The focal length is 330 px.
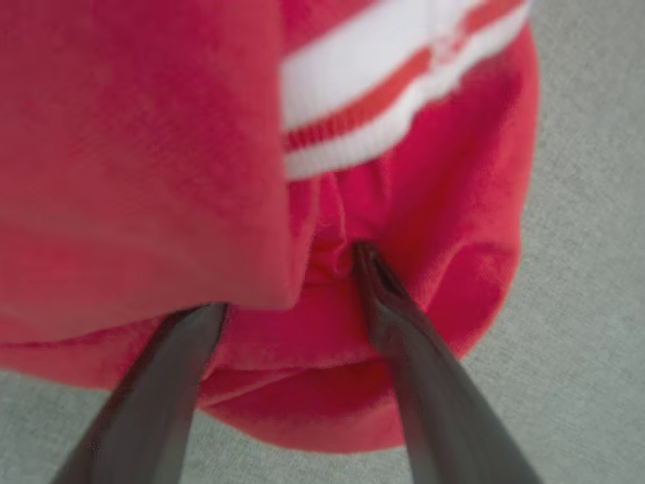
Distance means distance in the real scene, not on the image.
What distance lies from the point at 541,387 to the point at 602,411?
0.134ft

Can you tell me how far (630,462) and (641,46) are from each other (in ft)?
0.613

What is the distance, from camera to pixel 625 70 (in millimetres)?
129

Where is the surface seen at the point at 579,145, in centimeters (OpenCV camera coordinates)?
(9.3, -3.5, 12.6)

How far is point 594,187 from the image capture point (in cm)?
13.1

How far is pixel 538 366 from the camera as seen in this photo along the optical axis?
13.7 centimetres

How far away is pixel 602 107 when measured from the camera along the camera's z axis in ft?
0.416

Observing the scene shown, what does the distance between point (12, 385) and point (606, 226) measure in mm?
215

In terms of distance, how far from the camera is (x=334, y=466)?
12.0 cm

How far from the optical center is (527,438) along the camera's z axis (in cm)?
14.3

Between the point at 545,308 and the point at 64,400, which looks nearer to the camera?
the point at 64,400

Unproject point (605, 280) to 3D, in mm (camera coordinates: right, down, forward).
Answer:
(112, 15, 140)

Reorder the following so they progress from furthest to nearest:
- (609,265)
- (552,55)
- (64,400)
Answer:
(609,265) > (552,55) > (64,400)

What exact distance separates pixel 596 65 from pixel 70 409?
215 mm

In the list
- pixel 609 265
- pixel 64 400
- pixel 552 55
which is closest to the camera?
pixel 64 400

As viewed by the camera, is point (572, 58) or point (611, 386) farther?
point (611, 386)

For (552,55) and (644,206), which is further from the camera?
(644,206)

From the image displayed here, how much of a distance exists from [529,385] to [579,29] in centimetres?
13.3

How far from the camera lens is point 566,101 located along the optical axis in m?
0.122

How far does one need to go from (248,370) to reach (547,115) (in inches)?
5.17

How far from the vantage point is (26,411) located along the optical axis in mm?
90

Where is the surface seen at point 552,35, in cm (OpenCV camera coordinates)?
(8.0, -7.1, 11.7)

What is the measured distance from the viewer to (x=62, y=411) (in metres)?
0.092
